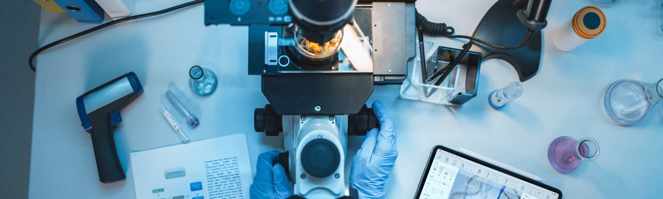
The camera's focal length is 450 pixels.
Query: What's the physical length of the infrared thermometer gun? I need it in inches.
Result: 6.7 inches
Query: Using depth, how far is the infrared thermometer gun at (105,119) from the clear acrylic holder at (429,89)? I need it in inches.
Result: 21.3 inches
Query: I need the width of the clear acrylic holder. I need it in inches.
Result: 3.5 inches
